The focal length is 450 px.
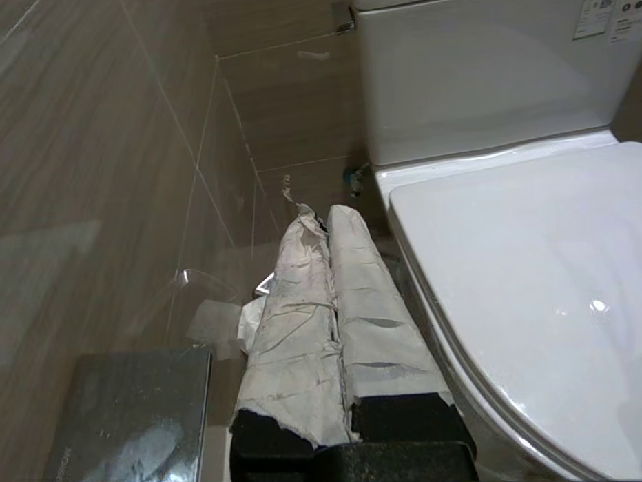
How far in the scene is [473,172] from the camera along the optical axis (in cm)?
75.8

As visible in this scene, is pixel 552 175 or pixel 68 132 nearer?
pixel 68 132

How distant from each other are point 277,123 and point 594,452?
84.2 cm

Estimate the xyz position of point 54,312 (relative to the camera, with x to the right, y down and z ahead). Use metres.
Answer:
(-0.194, 0.052, 0.308)

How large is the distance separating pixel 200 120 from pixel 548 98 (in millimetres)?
564

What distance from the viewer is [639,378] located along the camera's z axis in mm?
518

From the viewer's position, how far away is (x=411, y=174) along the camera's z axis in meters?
0.82

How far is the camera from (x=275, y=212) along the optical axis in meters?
1.27

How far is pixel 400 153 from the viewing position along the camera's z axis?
812mm

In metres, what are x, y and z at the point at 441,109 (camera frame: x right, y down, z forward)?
(0.191, -0.211, 0.747)

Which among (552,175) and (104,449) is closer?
(104,449)

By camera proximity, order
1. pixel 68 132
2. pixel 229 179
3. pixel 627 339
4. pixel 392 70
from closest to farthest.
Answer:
pixel 68 132 < pixel 627 339 < pixel 392 70 < pixel 229 179

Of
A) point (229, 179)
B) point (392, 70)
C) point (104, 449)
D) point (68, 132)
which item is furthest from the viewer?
point (229, 179)

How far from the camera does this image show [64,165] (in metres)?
0.35

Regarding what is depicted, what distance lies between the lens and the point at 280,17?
0.86 meters

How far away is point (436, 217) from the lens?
2.333 ft

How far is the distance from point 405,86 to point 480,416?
479 mm

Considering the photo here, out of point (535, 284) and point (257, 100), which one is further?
point (257, 100)

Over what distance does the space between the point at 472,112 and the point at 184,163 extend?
1.535 ft

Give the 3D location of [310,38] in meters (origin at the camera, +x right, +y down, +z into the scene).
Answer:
(-0.024, -0.402, 0.901)

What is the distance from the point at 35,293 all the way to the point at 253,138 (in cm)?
83.4

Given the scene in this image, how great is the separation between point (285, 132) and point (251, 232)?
0.26 meters

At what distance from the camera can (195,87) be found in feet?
2.41
